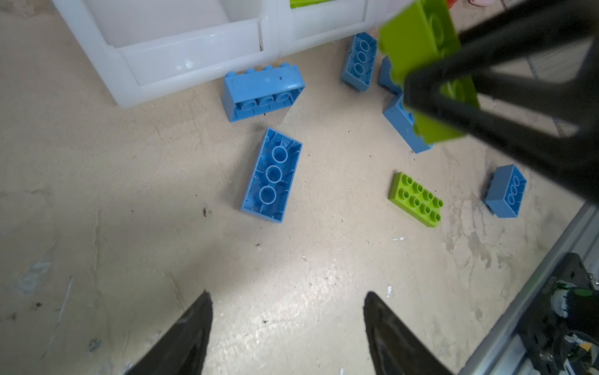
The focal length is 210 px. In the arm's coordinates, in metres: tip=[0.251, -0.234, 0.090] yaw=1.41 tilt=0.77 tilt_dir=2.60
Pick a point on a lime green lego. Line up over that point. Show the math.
Lime green lego: pixel (419, 37)
Going straight down, the gripper lands at: (252, 273)
Gap right in the image: about 0.053 m
Gap up in the image: about 0.114 m
Image right, in the arm's axes = (cos(yaw), sin(yaw)) = (cos(1.41), sin(1.41)) = (0.160, 0.987)
Image up, in the arm's axes = (-sin(yaw), cos(yaw)) = (-0.987, 0.160)
Move = gap right * image right + gap up * image up = 0.053 * (0.160, 0.987) + 0.114 * (-0.987, 0.160) = (-0.104, 0.071) m
Goal = tip + move = (0.251, -0.234) + (-0.104, 0.071) = (0.147, -0.163) m
Distance to move = sqrt((-0.104)^2 + 0.071^2) = 0.126 m
Lined up to begin with (within 0.02 m)? 0.126 >= 0.02, so no
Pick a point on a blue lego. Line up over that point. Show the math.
Blue lego: pixel (256, 92)
Going straight down, the gripper lands at: (252, 273)
Gap right in the image: about -0.008 m
Gap up in the image: about 0.125 m
Image right, in the arm's axes = (cos(yaw), sin(yaw)) = (cos(1.41), sin(1.41)) = (0.160, 0.987)
Image up, in the arm's axes = (-sin(yaw), cos(yaw)) = (-0.987, 0.160)
Move = gap right * image right + gap up * image up = -0.008 * (0.160, 0.987) + 0.125 * (-0.987, 0.160) = (-0.125, 0.012) m
Goal = tip + move = (0.251, -0.234) + (-0.125, 0.012) = (0.126, -0.222) m
Distance to move = sqrt((-0.125)^2 + 0.012^2) = 0.126 m
Lined up to begin with (within 0.02 m)? 0.126 >= 0.02, so no
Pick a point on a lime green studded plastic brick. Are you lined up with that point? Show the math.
Lime green studded plastic brick: pixel (410, 197)
Going straight down, the gripper lands at: (252, 273)
Gap right in the image: about 0.166 m
Gap up in the image: about 0.064 m
Image right, in the arm's axes = (cos(yaw), sin(yaw)) = (cos(1.41), sin(1.41)) = (0.160, 0.987)
Image up, in the arm's axes = (-sin(yaw), cos(yaw)) = (-0.987, 0.160)
Move = gap right * image right + gap up * image up = 0.166 * (0.160, 0.987) + 0.064 * (-0.987, 0.160) = (-0.037, 0.174) m
Goal = tip + move = (0.251, -0.234) + (-0.037, 0.174) = (0.214, -0.060) m
Distance to move = sqrt((-0.037)^2 + 0.174^2) = 0.178 m
Lined up (within 0.02 m)? 0.178 >= 0.02, so no
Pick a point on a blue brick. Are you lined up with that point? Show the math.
Blue brick: pixel (269, 186)
Going straight down, the gripper lands at: (252, 273)
Gap right in the image: about 0.006 m
Gap up in the image: about 0.061 m
Image right, in the arm's axes = (cos(yaw), sin(yaw)) = (cos(1.41), sin(1.41)) = (0.160, 0.987)
Image up, in the arm's axes = (-sin(yaw), cos(yaw)) = (-0.987, 0.160)
Move = gap right * image right + gap up * image up = 0.006 * (0.160, 0.987) + 0.061 * (-0.987, 0.160) = (-0.059, 0.016) m
Goal = tip + move = (0.251, -0.234) + (-0.059, 0.016) = (0.192, -0.218) m
Distance to move = sqrt((-0.059)^2 + 0.016^2) = 0.061 m
Lined up (within 0.02 m)? 0.061 >= 0.02, so no
